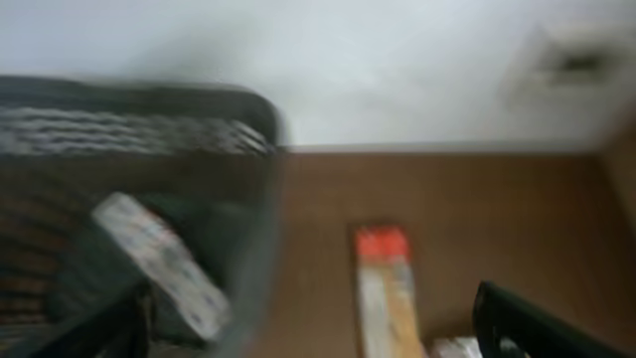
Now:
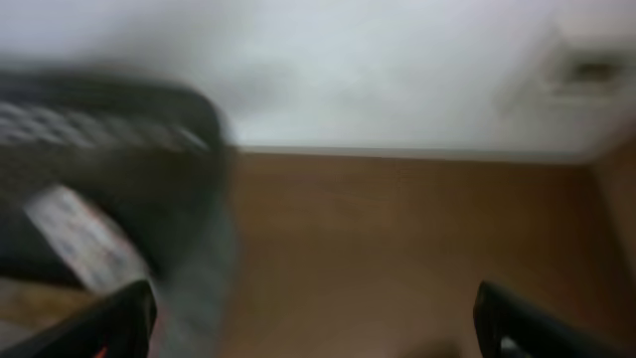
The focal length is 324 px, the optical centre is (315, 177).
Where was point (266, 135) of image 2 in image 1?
[296, 140]
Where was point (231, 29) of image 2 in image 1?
[270, 49]
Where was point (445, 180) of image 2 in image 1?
[458, 171]
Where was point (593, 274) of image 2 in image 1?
[604, 250]
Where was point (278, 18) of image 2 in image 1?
[308, 37]
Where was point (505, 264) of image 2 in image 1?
[518, 243]
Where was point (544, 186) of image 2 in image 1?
[551, 173]
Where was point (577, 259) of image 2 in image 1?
[587, 236]
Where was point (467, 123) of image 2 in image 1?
[475, 120]
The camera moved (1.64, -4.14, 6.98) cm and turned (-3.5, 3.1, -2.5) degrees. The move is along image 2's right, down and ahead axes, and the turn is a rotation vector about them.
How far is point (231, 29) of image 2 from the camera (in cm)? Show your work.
Match in image 1: (270, 49)
Lens distortion: small
Corrected for the turn = (270, 49) rotated by (3.5, -3.1, 2.5) degrees = (257, 22)
Shift in x = 257 − 231 = 26 px
Pixels from centre = 257 − 315 = -58 px
Depth = (focal length × move right − pixels from centre × move ahead) ÷ shift = (324 × 1.64 − (-58) × 6.98) ÷ 26 = (531.36 − (-404.84)) ÷ 26 = 936.2 ÷ 26 = 36.0 cm
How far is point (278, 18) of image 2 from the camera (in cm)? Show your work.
Match in image 1: (308, 37)
Lens distortion: small
Corrected for the turn = (308, 37) rotated by (3.5, -3.1, 2.5) degrees = (297, 12)
Shift in x = 297 − 278 = 19 px
Pixels from centre = 297 − 315 = -18 px
Depth = (focal length × move right − pixels from centre × move ahead) ÷ shift = (324 × 1.64 − (-18) × 6.98) ÷ 19 = (531.36 − (-125.64)) ÷ 19 = 657 ÷ 19 = 34.6 cm
